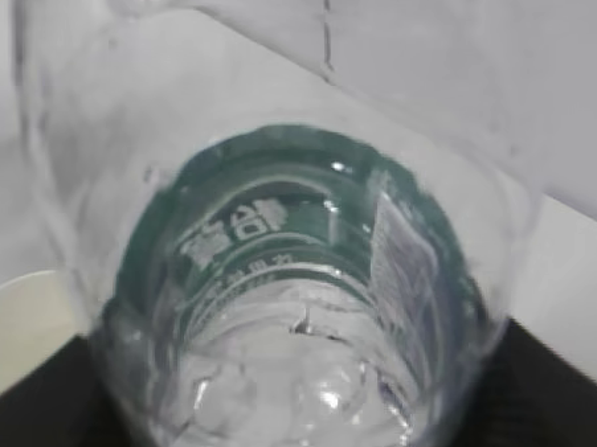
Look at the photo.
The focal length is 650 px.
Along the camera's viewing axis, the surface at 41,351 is 0.305 m out.
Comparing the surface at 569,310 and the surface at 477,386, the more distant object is the surface at 569,310.
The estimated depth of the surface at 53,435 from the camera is 0.071 m.
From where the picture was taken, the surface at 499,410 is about 0.082 m away.
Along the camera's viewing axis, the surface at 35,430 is 0.071 m out.
